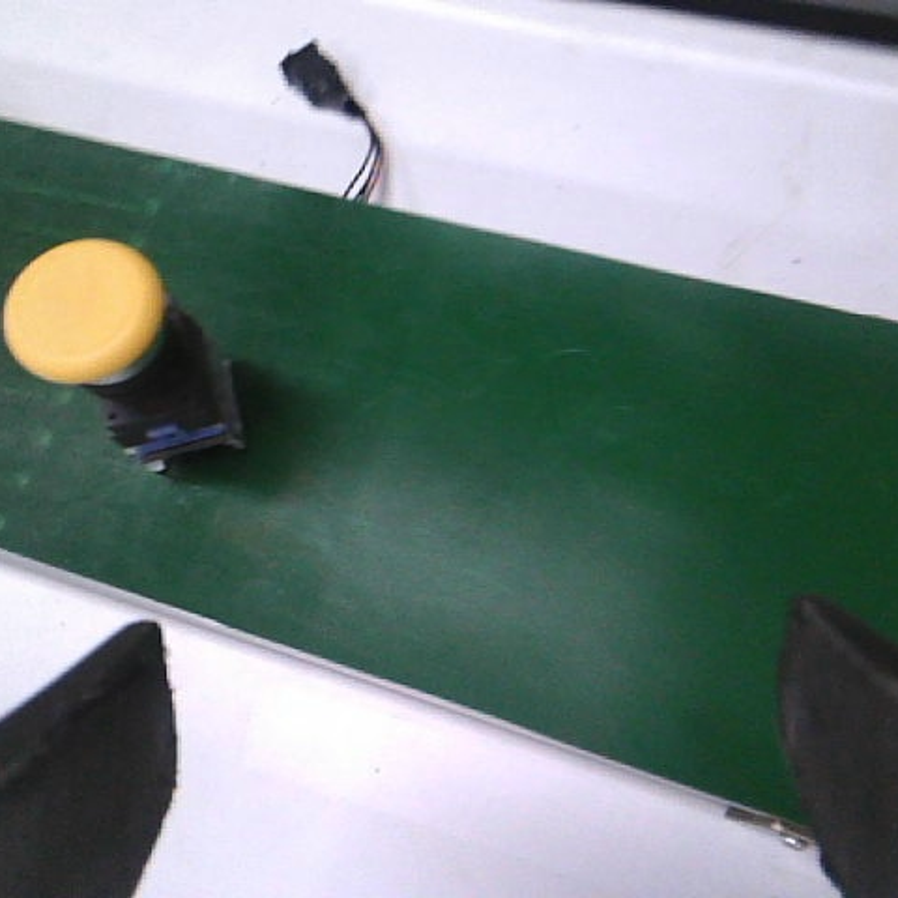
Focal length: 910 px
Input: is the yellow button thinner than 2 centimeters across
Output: No.
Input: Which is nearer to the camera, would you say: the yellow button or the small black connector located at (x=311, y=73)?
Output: The yellow button.
